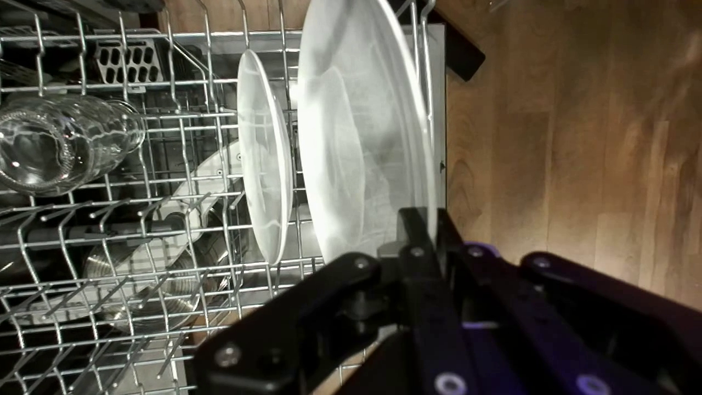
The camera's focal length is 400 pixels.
Work out how far the surface at (x=502, y=217) is from the camera's viewpoint. [cm] No need to be exact. -> 115
Work out how far the surface at (x=592, y=218) is from the camera's viewpoint. [cm] No need to be exact. -> 117
Work out how far the surface at (x=110, y=21) is from the camera's viewpoint. [cm] No need to be exact. -> 46
Work out how far the surface at (x=577, y=207) is from the camera's viewpoint. [cm] No need to be exact. -> 116
Work out how far the surface at (x=599, y=51) is from the camera's viewpoint. [cm] No need to be exact. -> 107
Work out how far the surface at (x=145, y=43) is from the camera's viewpoint. [cm] No need to be exact. -> 61
Would you say the surface at (x=256, y=363) lies more than 15 cm from where the camera is? -> no
